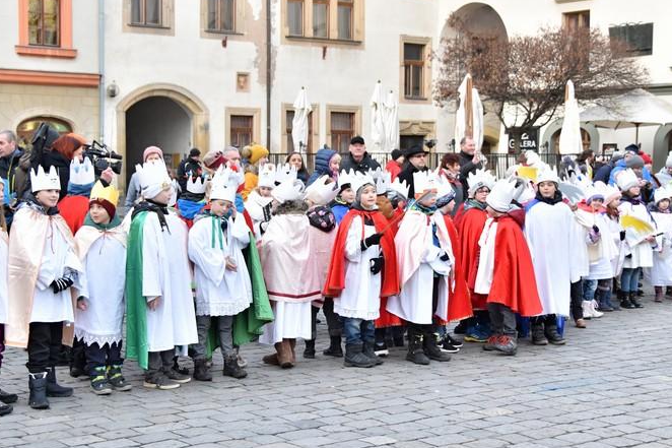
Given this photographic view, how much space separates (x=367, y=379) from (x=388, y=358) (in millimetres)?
1041

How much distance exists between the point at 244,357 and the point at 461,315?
2.05 metres

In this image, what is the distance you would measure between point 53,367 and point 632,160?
390 inches

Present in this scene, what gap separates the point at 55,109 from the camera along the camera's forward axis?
89.3ft

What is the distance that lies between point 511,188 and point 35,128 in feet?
64.4

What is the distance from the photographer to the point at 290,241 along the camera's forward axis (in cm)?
911

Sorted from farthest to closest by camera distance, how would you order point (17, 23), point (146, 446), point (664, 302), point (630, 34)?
point (630, 34)
point (17, 23)
point (664, 302)
point (146, 446)

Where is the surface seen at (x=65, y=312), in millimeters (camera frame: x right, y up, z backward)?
(-1957, -639, -7534)

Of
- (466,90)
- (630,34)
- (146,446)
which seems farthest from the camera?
(630,34)

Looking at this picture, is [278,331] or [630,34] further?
[630,34]

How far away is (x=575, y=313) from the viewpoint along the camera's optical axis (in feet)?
37.9

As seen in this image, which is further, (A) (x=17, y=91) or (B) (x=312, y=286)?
(A) (x=17, y=91)

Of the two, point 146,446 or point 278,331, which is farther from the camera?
point 278,331

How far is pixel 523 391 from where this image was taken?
8235mm

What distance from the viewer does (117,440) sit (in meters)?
6.64

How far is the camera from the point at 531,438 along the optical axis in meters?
6.80

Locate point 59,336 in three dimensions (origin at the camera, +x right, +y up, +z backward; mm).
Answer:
(-2048, -834, -7709)

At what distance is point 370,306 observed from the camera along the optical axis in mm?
9132

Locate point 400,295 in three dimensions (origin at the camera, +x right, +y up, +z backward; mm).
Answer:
(581, -641, -9398)

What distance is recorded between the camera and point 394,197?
10.1m

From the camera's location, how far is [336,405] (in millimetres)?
7685

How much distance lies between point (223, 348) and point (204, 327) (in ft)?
0.86

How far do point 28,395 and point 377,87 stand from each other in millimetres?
16971
